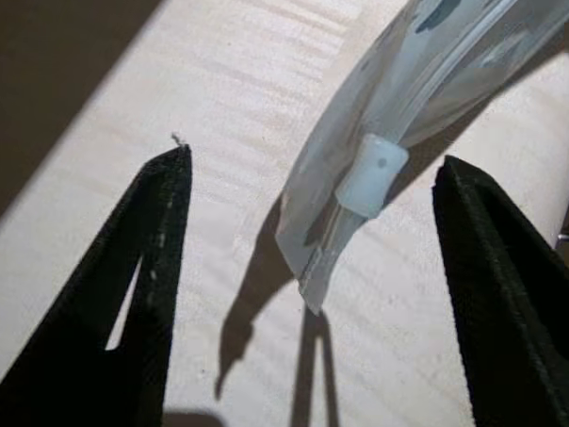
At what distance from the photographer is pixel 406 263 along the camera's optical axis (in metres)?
0.247

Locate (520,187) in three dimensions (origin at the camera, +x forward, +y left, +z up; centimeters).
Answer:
(27.1, -10.3, 1.2)

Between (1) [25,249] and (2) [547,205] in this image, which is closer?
(1) [25,249]

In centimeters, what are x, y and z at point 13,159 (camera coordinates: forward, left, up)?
(22.9, 10.4, 2.0)

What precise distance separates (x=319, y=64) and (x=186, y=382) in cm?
14.5

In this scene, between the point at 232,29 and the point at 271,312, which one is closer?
the point at 271,312

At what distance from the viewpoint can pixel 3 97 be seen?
0.237m

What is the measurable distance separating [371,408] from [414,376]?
0.069 ft

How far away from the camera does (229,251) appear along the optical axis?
234mm

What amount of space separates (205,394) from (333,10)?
178mm

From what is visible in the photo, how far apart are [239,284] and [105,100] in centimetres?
9.3

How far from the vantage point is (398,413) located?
0.744ft

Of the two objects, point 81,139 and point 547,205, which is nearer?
point 81,139

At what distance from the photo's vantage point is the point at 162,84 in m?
0.252

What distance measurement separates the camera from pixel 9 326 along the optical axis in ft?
0.686

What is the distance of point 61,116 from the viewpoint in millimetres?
239

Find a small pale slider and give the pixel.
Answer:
(372, 172)

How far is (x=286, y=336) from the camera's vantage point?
0.227m
